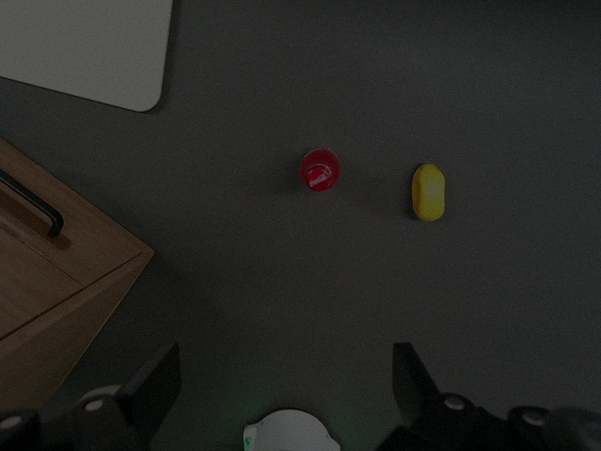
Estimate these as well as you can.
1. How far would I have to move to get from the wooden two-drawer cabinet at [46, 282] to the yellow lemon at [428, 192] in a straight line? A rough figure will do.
49 centimetres
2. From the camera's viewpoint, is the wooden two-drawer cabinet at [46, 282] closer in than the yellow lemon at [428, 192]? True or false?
true
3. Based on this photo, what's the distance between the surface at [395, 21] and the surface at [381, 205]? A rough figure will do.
26 centimetres
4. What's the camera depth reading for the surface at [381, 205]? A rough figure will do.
57 centimetres
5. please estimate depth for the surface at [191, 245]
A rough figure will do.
60 centimetres
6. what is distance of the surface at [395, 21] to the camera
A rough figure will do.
50 centimetres
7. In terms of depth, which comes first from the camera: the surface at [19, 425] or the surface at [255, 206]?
the surface at [19, 425]
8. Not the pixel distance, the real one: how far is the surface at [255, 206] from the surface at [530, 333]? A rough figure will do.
51 centimetres
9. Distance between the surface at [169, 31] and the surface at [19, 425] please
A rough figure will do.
55 centimetres
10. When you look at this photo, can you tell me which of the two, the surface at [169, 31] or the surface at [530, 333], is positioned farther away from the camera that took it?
the surface at [530, 333]
